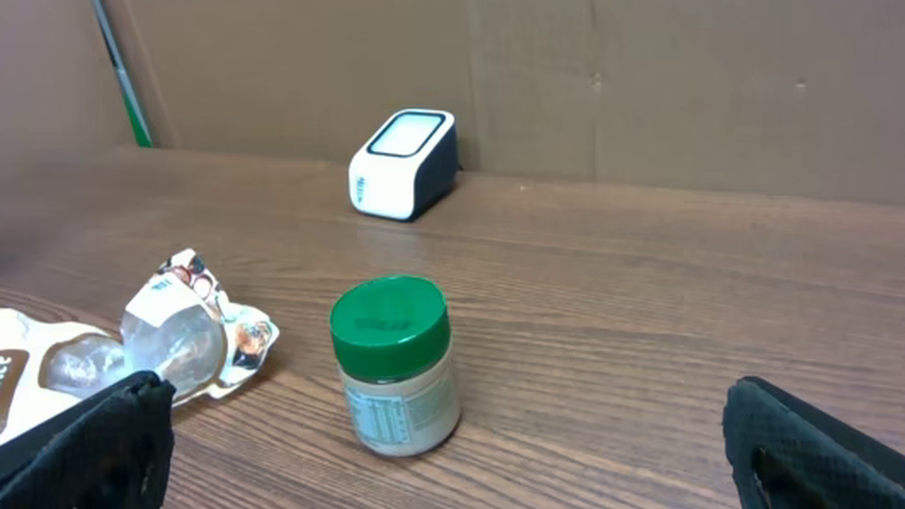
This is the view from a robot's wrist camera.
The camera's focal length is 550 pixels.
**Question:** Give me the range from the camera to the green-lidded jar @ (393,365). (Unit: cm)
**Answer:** 28.7 cm

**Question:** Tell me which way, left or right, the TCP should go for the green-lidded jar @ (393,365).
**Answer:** Left

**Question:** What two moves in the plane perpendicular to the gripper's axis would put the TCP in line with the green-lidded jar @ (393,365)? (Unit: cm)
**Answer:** 3.6 cm left / 12.6 cm down

